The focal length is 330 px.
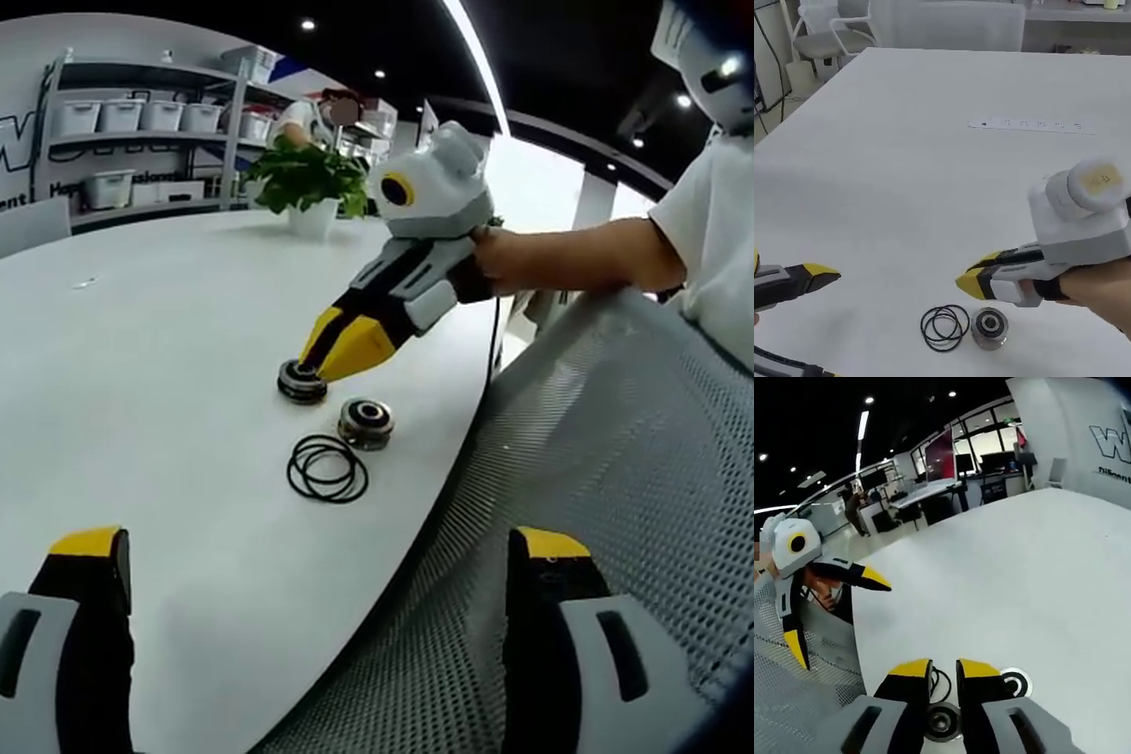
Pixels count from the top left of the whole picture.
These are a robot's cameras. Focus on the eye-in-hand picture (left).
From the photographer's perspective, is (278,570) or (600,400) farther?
(600,400)

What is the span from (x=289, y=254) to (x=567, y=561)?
0.73 meters

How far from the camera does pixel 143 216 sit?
1.92 metres

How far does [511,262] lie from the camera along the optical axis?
0.814 feet

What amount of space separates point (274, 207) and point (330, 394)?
2.537ft

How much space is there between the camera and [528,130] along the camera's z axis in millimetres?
3832

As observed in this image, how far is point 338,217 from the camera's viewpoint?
4.848 ft

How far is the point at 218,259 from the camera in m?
0.56

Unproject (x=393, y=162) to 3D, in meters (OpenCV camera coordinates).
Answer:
(0.015, -0.140, 0.185)

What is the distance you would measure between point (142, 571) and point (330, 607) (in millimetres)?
101

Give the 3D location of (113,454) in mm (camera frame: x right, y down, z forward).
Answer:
(-175, 53, 168)

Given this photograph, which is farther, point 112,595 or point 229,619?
point 229,619

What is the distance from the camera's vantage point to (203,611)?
0.12 m

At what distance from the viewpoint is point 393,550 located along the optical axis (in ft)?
0.58

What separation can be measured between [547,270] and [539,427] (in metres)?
0.14

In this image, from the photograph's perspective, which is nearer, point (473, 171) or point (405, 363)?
point (473, 171)

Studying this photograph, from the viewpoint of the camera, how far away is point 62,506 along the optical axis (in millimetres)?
121
